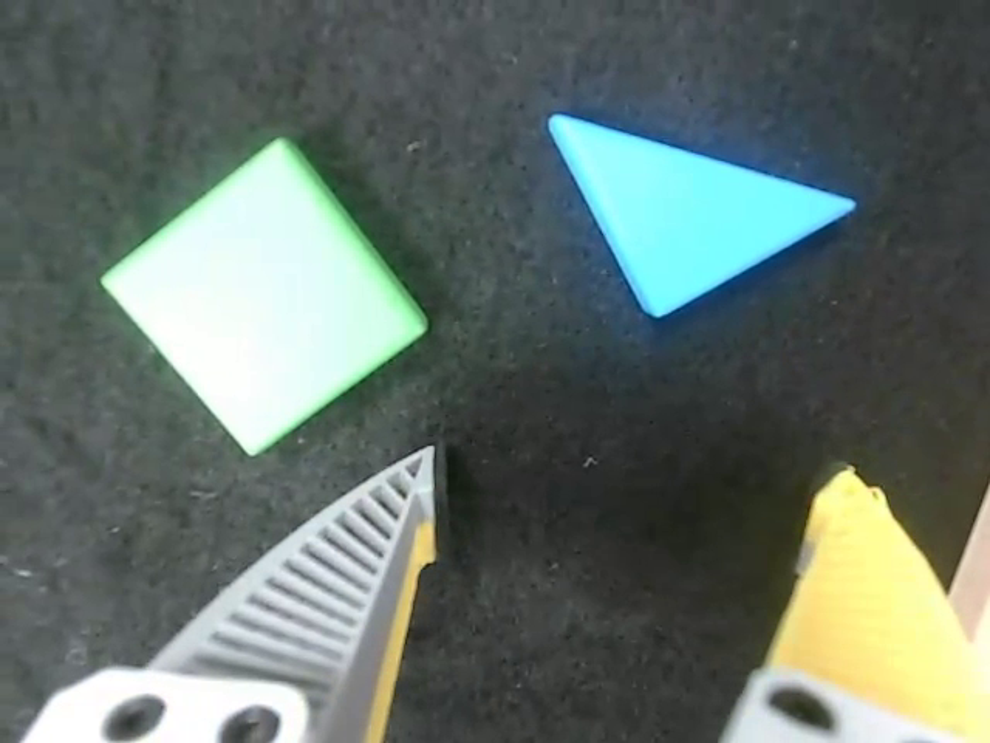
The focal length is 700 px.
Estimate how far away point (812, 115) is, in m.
0.111
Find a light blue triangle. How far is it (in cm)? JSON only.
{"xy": [689, 209], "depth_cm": 10.5}
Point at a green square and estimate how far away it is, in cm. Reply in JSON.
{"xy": [262, 294], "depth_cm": 10.6}
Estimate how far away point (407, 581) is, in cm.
10.3
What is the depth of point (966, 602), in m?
0.125
